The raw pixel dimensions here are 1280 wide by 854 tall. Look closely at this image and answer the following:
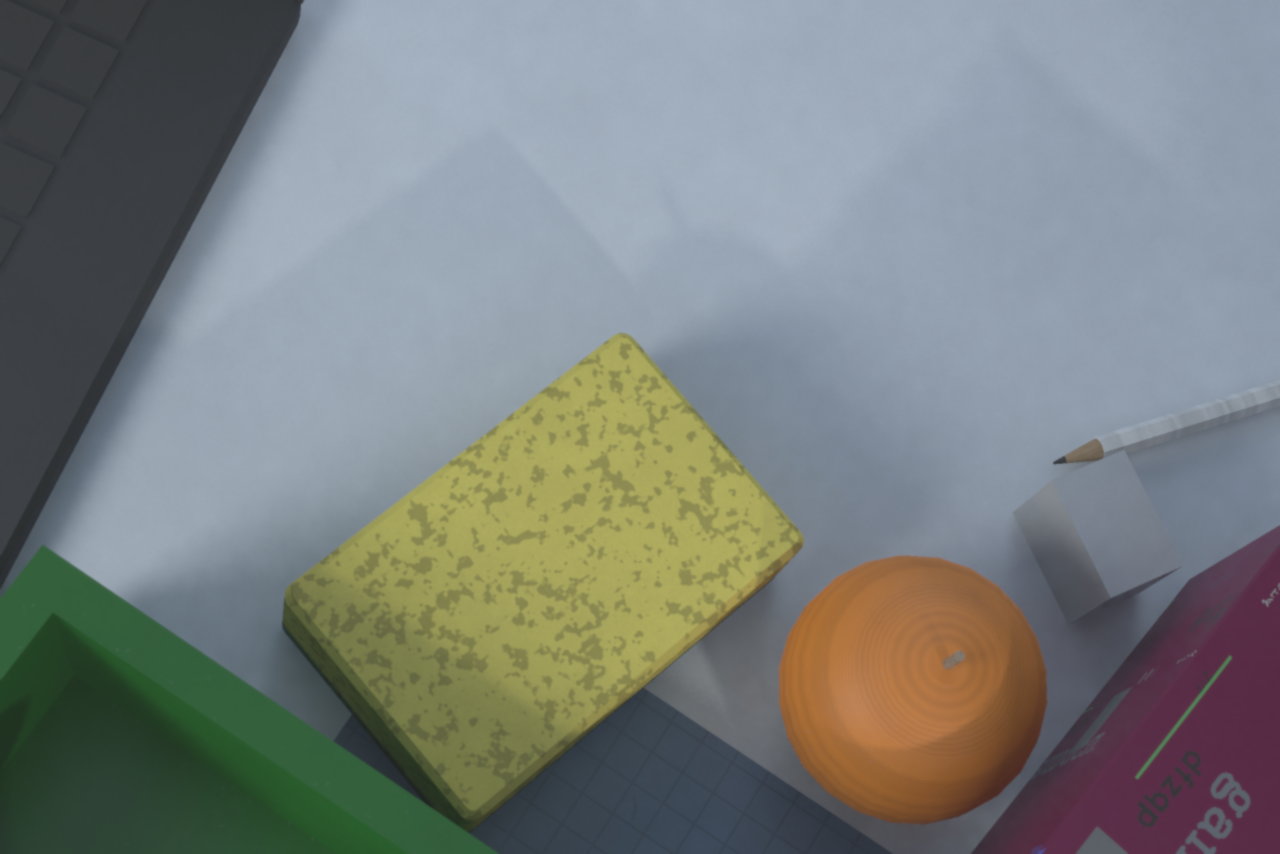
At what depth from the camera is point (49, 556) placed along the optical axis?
1.702ft

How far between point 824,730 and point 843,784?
15 mm

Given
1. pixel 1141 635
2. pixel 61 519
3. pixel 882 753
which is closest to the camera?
pixel 882 753

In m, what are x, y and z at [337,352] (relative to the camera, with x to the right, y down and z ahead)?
(-0.082, -0.020, 0.623)

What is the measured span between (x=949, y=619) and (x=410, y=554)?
0.134m

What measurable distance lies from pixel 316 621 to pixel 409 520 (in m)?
0.034

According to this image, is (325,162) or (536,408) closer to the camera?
(536,408)

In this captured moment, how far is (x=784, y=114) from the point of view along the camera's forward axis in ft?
2.188

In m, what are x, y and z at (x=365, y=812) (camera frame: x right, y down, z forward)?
(-0.061, 0.086, 0.514)

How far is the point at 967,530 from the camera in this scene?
638 mm

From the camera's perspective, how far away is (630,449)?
59.1 centimetres

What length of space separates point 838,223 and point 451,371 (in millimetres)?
120

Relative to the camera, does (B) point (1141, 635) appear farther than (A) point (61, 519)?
Yes

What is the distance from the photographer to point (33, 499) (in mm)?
586

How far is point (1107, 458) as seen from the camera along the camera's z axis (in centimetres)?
61.6

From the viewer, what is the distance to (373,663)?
564mm

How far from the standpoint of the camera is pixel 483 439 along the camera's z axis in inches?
23.08
